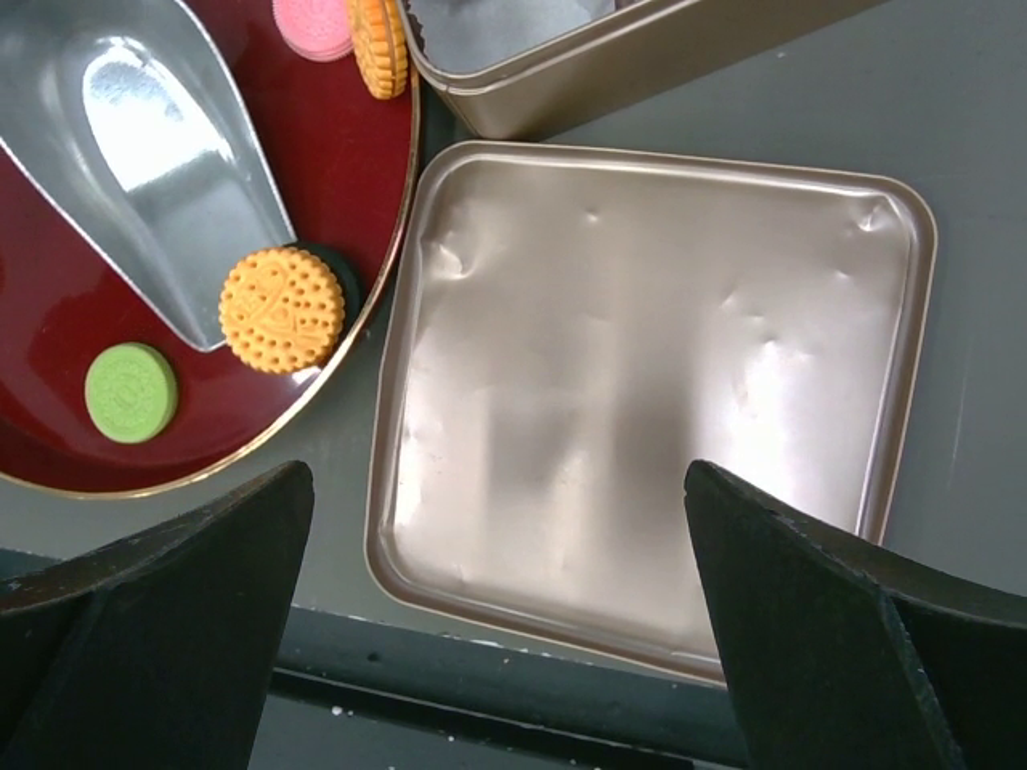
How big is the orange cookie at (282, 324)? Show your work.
Actual span ~ 4.8 cm
Edges: (282, 247), (282, 372)
Apparent span = 372 - 247 = 125 px
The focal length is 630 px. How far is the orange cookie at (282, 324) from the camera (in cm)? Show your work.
Distance from the camera = focal length * actual span / apparent span = 630 * 4.8 / 125 = 24.2 cm
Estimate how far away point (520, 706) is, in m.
0.27
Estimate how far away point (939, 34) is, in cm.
21.7
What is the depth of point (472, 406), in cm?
25.6
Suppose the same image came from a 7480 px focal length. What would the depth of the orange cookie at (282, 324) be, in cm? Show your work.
Distance from the camera = focal length * actual span / apparent span = 7480 * 4.8 / 125 = 287.2 cm
